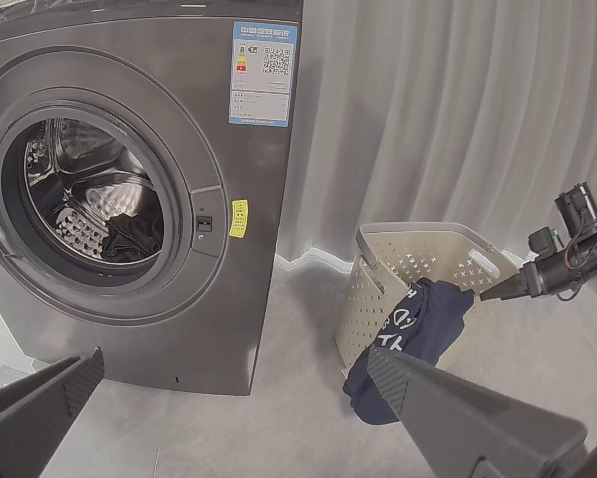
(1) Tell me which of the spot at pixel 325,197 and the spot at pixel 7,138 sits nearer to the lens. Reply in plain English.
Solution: The spot at pixel 7,138, it seems.
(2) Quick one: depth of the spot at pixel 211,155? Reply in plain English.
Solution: Approximately 31.1 cm.
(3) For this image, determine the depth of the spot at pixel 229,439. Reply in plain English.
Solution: Close to 53.0 cm.
